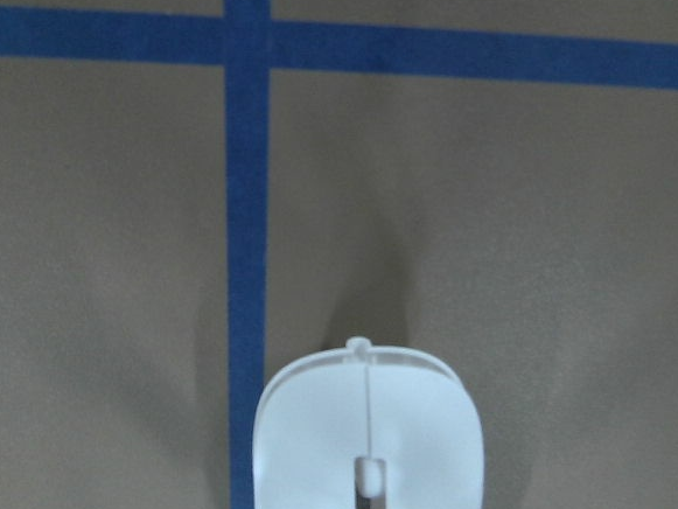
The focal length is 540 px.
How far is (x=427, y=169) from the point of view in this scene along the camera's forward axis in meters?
0.133

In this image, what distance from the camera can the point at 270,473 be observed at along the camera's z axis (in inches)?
5.33

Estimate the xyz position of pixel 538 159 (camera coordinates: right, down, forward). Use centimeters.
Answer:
(4.9, -2.3, 13.4)

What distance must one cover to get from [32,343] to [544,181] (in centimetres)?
13.9

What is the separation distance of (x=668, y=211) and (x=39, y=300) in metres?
0.163

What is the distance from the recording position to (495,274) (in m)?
0.144

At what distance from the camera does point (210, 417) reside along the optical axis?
154 millimetres

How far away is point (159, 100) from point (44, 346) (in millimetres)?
73

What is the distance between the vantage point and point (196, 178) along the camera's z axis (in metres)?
0.129

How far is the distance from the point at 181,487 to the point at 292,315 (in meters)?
0.067

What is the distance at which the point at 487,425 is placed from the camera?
6.40 inches

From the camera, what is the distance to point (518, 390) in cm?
15.9

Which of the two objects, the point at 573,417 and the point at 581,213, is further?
the point at 573,417

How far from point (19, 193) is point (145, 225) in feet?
0.097

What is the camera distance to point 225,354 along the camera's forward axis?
0.481 ft

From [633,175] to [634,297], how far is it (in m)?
0.035

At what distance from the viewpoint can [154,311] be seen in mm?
140

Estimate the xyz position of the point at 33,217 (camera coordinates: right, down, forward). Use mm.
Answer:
(-74, -9, 129)

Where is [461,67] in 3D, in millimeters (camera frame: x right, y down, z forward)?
(28, -43, 125)

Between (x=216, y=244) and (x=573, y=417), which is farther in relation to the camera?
(x=573, y=417)
